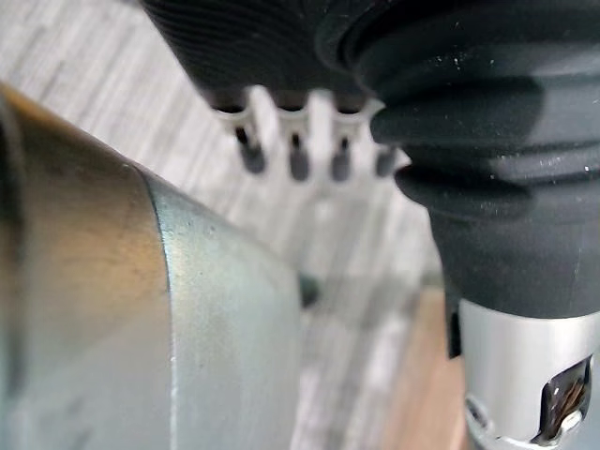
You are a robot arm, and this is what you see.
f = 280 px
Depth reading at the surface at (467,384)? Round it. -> Approximately 9 cm.
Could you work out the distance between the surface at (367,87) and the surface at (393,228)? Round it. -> Approximately 49 cm.
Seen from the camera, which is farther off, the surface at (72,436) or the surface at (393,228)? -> The surface at (393,228).
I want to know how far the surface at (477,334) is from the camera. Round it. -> Approximately 8 cm.
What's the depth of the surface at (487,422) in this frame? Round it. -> Approximately 9 cm.
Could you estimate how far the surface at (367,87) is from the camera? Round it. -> Approximately 7 cm.
